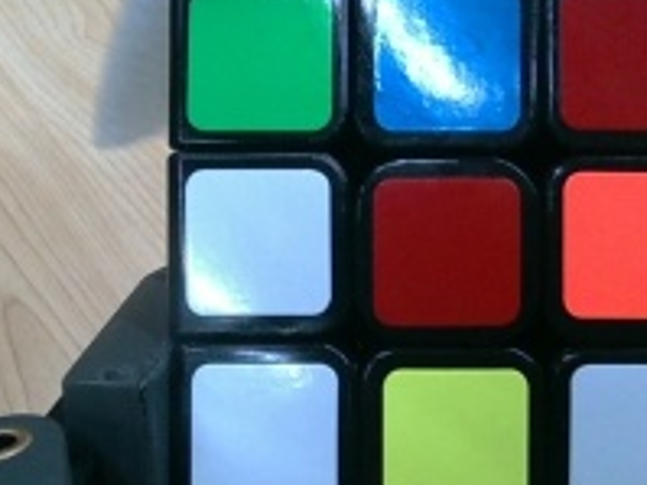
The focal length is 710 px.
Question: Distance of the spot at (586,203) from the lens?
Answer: The depth is 2.9 inches.

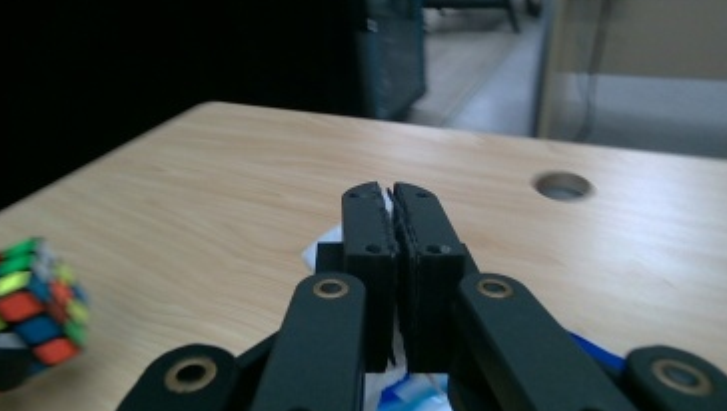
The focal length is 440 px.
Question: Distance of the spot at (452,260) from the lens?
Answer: The depth is 3.0 inches.

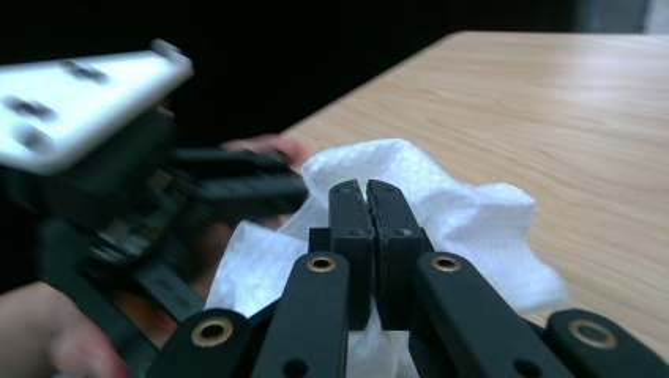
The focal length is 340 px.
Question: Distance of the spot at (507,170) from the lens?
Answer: The depth is 11.1 inches.

